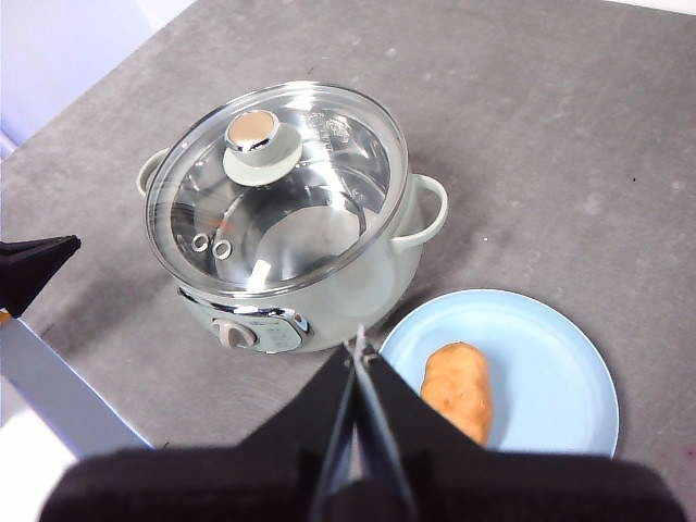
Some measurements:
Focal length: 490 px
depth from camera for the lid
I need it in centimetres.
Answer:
40
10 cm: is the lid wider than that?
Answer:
yep
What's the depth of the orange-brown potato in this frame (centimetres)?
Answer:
39
